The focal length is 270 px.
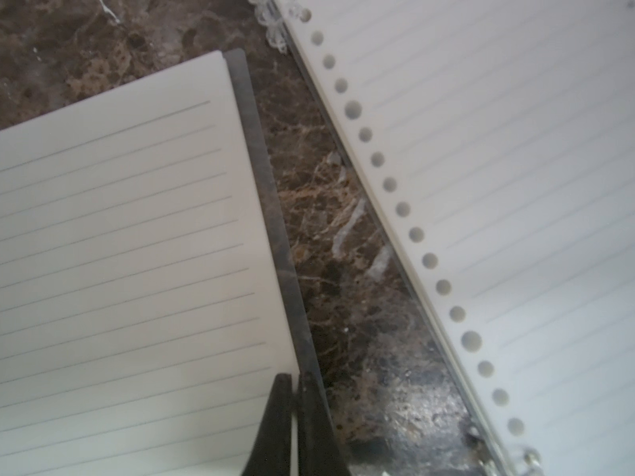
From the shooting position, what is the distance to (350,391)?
0.336 feet

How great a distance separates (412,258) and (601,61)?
8.9 centimetres

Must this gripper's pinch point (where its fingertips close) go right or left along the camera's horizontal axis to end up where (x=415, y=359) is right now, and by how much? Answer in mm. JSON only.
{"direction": "right", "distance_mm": 45}

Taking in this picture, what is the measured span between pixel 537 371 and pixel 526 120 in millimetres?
80

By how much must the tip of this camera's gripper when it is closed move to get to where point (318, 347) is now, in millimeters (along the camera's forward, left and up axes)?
(8, -9, 11)

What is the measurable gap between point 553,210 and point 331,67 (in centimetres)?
9.0

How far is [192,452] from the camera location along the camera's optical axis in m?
0.097

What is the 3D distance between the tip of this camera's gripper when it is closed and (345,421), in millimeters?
25

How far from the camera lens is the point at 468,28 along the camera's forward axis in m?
0.101

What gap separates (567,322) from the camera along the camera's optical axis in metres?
0.097

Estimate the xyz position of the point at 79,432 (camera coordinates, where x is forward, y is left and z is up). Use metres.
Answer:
(0.097, 0.095, -0.073)

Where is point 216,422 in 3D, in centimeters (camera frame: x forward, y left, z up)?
(9.8, 3.9, -6.5)

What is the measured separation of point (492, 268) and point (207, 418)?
0.115 m

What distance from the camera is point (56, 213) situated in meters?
0.100

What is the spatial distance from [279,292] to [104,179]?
0.083 meters

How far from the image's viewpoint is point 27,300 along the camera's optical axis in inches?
3.87

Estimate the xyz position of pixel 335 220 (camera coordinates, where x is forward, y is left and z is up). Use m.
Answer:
(0.104, -0.006, 0.006)

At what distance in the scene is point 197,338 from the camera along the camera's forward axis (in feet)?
0.324

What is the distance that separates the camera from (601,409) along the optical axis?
9.6 centimetres

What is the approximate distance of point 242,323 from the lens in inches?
3.92

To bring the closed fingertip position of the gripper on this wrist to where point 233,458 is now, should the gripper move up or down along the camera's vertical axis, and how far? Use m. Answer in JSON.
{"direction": "down", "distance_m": 0.027}

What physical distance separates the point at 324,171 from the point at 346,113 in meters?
0.021
